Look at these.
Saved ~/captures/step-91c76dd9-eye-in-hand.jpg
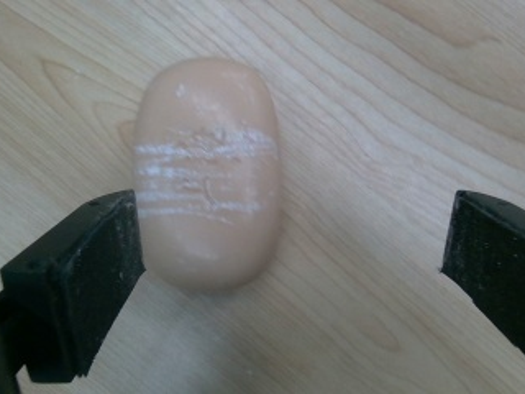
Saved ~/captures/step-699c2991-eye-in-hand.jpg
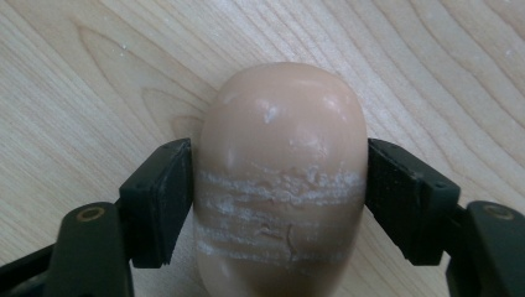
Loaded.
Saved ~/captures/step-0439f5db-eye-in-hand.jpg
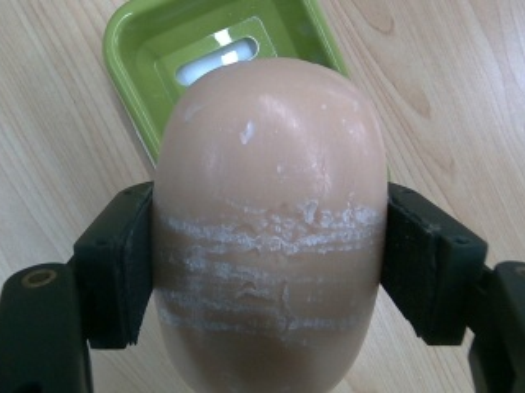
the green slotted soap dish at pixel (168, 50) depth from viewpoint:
17 centimeters
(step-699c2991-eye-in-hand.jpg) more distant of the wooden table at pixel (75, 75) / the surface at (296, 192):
the wooden table at pixel (75, 75)
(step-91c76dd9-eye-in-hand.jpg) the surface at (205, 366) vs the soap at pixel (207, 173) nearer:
the soap at pixel (207, 173)
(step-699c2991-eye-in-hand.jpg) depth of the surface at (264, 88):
7 centimeters
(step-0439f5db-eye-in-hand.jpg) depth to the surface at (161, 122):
15 centimeters
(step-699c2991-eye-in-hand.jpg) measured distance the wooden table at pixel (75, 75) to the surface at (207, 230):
8 centimeters
